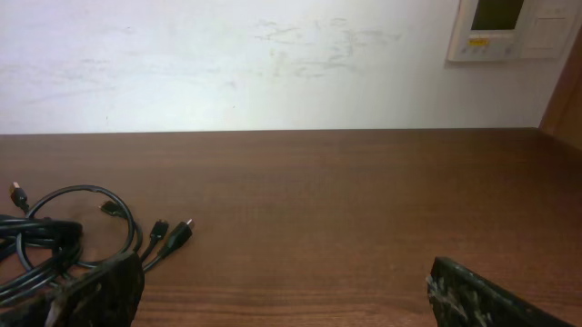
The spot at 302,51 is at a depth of 553 millimeters.
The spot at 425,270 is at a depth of 306 millimeters.
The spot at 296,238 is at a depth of 348 millimeters.
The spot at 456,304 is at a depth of 80 millimeters.
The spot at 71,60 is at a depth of 549 millimeters.
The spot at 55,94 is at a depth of 578 millimeters.
